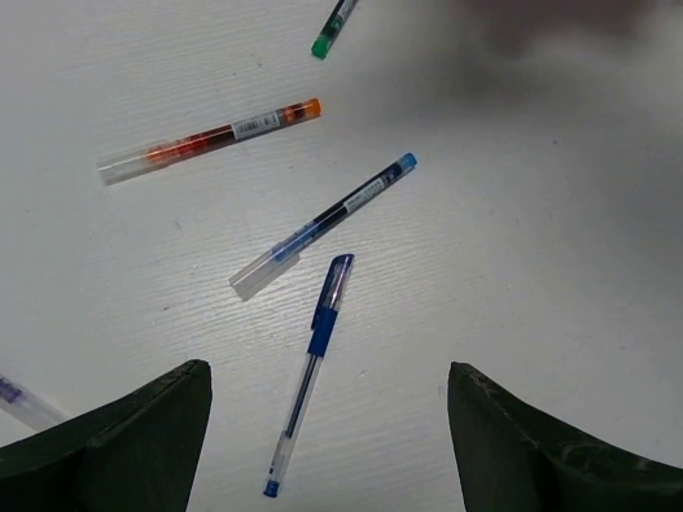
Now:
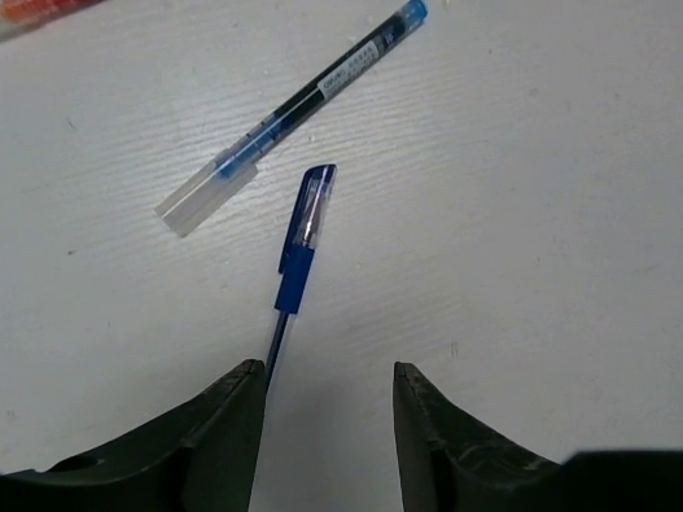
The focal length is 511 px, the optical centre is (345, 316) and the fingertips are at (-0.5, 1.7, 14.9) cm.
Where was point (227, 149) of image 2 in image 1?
[280, 242]
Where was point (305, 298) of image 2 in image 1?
[329, 348]
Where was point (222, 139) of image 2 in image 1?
[276, 237]
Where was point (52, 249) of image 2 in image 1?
[153, 305]
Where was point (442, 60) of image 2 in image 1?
[427, 191]
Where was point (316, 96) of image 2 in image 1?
[342, 211]
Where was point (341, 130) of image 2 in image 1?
[358, 233]
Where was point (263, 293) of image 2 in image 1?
[299, 343]
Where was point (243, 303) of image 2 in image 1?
[284, 349]
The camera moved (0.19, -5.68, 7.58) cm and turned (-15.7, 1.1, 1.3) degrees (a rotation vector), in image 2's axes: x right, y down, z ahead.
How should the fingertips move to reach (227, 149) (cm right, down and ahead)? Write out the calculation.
Match in image 1: (280, 242)
Lens distortion: small
Without the rotation = (280, 242) rotated by (15.7, -1.1, -1.3) degrees = (261, 91)
Shift in y = 91 - 149 = -58 px
Pixels from centre = 91 - 316 = -225 px
Depth = (focal length * move down - pixels from centre * move ahead) / shift = (511 * (-5.68) - (-225) * 7.58) / (-58) = (-2902.48 - (-1705.5)) / (-58) = -1196.98 / (-58) = 20.6 cm
Right of the camera = (x - centre x) * depth / focal length = (227 - 345) * 20.6 / 511 = -4.8 cm
Down from the camera = (y - centre y) * depth / focal length = (149 - 316) * 20.6 / 511 = -6.7 cm
From the fingertips = (right, down, depth) - fingertips = (-4.8, -6.7, 20.6) - (-0.5, 1.7, 14.9) = (-4.3, -8.4, 5.7) cm
Between the fingers? no
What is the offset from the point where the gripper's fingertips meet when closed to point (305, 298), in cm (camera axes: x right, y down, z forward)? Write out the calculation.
Match in image 1: (329, 348)
Lens distortion: small
Without the rotation = (329, 348) rotated by (15.7, -1.1, -1.3) degrees = (318, 207)
Shift in y = 207 - 298 = -91 px
Pixels from centre = 207 - 316 = -109 px
Depth = (focal length * move down - pixels from centre * move ahead) / shift = (511 * (-5.68) - (-109) * 7.58) / (-91) = (-2902.48 - (-826.22)) / (-91) = -2076.26 / (-91) = 22.8 cm
Right of the camera = (x - centre x) * depth / focal length = (305 - 345) * 22.8 / 511 = -1.8 cm
Down from the camera = (y - centre y) * depth / focal length = (298 - 316) * 22.8 / 511 = -0.8 cm
From the fingertips = (right, down, depth) - fingertips = (-1.8, -0.8, 22.8) - (-0.5, 1.7, 14.9) = (-1.3, -2.5, 7.9) cm
Between the fingers? no
